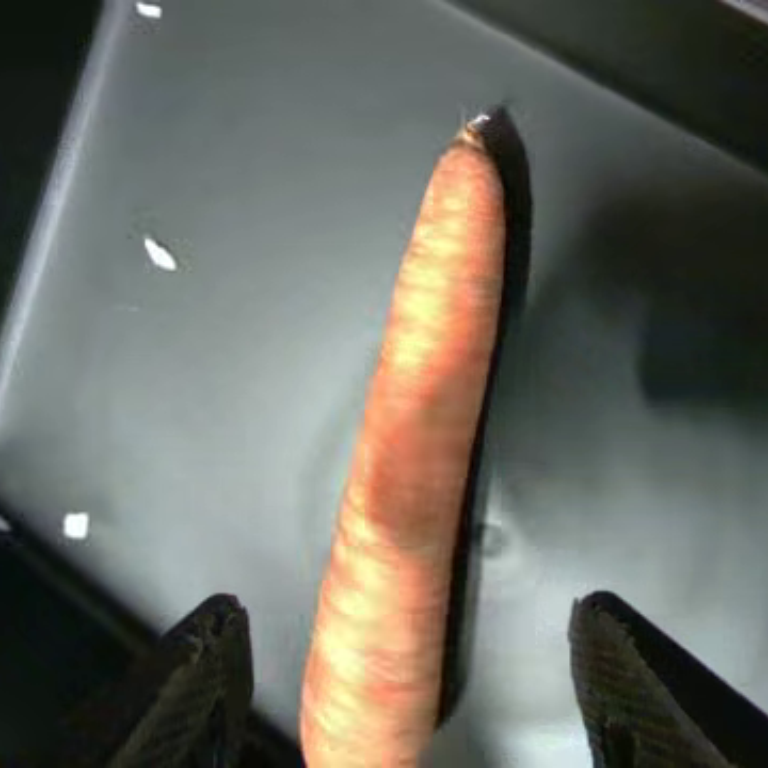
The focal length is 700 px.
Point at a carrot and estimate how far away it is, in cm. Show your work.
Position in the image: (372, 673)
Opposite edges: (359, 439), (470, 456)
Size in pixels = sqrt((470 - 359)**2 + (456 - 439)**2) = 112 px
Real size ~ 2.1 cm
Distance = focal length * real size / size in pixels = 700 * 2.1 / 112 = 13.1 cm
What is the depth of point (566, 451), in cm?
13.0
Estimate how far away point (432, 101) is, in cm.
12.4
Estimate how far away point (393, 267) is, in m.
0.133
